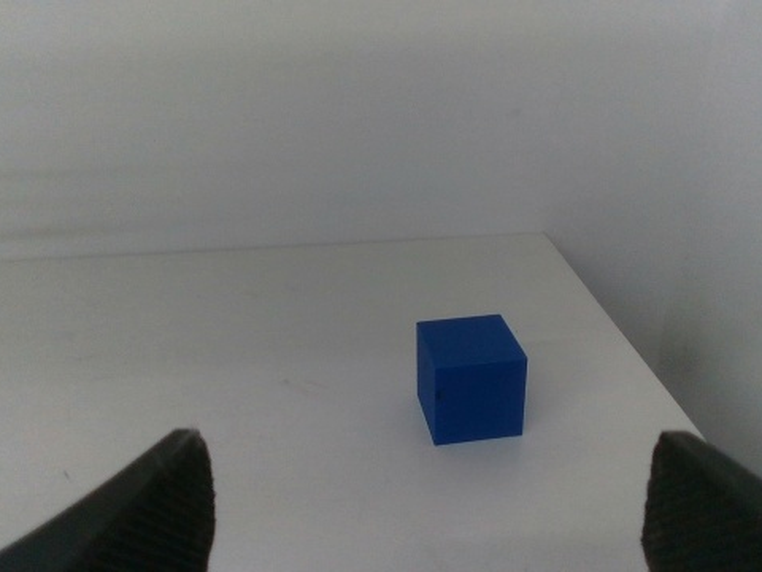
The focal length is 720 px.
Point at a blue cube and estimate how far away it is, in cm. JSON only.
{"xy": [470, 377], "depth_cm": 38.0}
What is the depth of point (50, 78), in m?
0.577
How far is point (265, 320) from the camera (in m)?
0.534
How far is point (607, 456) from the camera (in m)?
0.390
